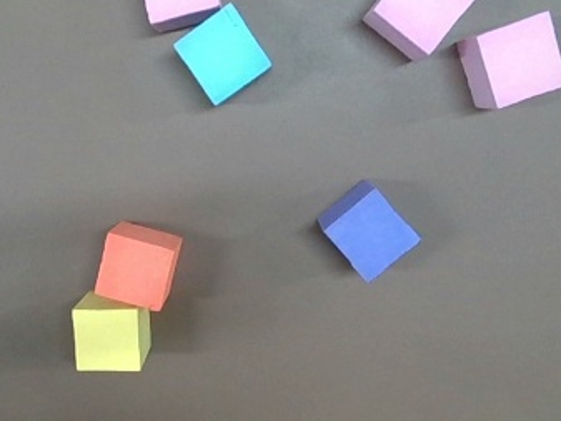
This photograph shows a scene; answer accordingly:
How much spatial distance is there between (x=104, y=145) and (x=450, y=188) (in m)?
0.33

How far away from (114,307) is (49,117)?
0.624ft

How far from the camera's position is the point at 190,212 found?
0.62 m

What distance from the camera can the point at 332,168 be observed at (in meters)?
0.61

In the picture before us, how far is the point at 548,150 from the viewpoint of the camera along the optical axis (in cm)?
61.2

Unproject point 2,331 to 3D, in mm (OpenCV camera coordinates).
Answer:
(-285, 125, 633)

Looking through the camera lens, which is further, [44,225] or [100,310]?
[44,225]

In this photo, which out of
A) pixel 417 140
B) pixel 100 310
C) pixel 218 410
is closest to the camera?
pixel 100 310

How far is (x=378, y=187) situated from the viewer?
2.019 ft

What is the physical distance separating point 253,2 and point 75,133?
0.20 meters

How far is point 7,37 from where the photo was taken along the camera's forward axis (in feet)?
1.92

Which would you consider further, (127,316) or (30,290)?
(30,290)

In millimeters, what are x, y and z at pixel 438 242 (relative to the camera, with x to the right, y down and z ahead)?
(149, 31, 625)

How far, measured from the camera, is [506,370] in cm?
64.6

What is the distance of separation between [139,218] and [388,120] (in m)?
0.25

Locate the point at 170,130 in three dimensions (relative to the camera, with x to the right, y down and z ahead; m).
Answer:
(-0.104, -0.074, 0.604)

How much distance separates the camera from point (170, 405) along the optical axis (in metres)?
0.65

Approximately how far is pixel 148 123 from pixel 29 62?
12.5 cm

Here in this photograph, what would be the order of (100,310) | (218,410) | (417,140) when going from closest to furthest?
(100,310) < (417,140) < (218,410)

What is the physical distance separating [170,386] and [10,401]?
172mm

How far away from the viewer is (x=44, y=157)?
60.5 centimetres

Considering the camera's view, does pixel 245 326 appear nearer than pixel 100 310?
No

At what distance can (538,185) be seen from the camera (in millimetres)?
617
